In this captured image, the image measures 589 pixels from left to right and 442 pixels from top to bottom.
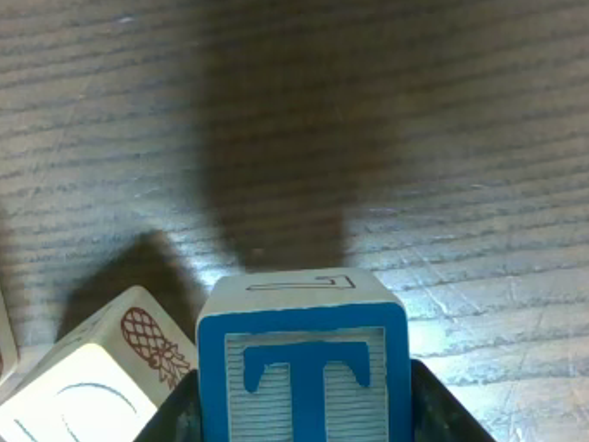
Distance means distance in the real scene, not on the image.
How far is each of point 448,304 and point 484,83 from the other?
51 mm

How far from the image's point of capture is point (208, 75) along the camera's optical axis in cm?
12.2

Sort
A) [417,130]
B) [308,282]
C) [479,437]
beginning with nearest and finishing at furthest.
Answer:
[479,437]
[308,282]
[417,130]

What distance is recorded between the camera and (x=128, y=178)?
128 millimetres

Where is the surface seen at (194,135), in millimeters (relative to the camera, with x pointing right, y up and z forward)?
(-22, 19, 125)

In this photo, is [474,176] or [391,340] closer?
[391,340]

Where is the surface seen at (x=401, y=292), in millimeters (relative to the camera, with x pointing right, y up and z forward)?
(25, -17, 132)

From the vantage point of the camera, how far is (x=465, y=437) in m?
0.067

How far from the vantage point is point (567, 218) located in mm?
127

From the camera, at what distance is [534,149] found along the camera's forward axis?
123mm

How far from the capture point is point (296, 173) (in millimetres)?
126

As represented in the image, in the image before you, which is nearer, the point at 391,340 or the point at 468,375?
the point at 391,340

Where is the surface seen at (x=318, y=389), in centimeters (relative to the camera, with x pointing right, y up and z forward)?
(0.3, -2.4, 8.0)

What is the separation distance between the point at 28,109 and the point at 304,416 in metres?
0.092

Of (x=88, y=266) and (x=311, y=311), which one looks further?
(x=88, y=266)

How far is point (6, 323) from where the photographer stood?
135 millimetres

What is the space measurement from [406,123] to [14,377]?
0.114 m

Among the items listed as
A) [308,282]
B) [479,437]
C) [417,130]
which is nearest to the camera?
[479,437]

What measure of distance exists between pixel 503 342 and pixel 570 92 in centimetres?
6.0

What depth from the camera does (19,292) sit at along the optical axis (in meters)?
0.135

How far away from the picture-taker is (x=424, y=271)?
0.430ft

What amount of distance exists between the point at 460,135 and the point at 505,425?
0.074 metres
